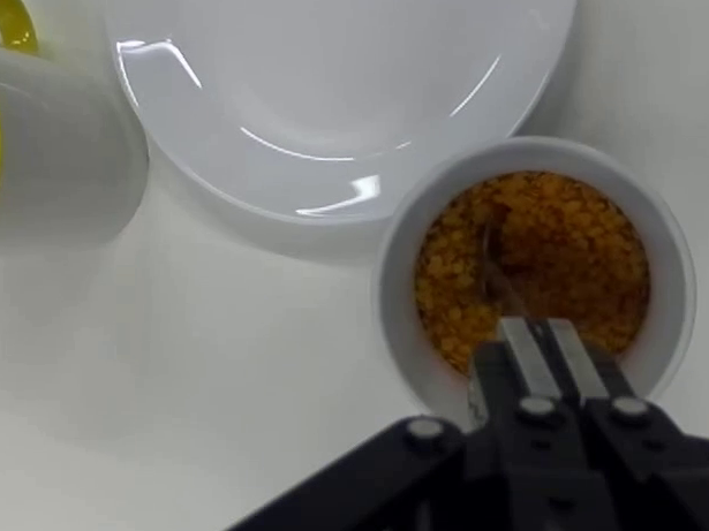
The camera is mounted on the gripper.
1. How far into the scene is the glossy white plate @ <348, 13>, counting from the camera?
319 millimetres
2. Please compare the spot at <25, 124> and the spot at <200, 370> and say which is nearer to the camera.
the spot at <25, 124>
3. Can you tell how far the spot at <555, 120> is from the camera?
304 millimetres
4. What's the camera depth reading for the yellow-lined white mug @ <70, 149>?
290 millimetres
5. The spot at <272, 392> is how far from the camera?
338 millimetres
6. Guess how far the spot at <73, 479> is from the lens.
363 millimetres
